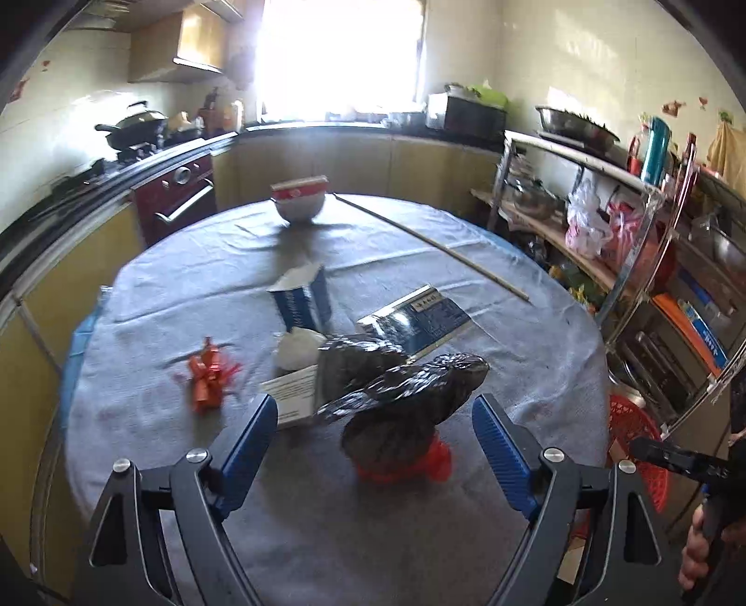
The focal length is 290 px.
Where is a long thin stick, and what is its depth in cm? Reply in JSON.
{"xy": [447, 249], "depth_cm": 52.2}
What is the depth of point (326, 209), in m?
0.65
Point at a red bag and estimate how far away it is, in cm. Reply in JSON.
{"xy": [419, 463], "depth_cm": 18.9}
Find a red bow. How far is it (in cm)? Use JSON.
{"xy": [208, 375], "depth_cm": 24.0}
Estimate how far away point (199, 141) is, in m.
0.88
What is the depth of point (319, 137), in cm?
128.1
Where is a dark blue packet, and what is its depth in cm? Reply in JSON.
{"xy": [417, 319], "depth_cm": 24.7}
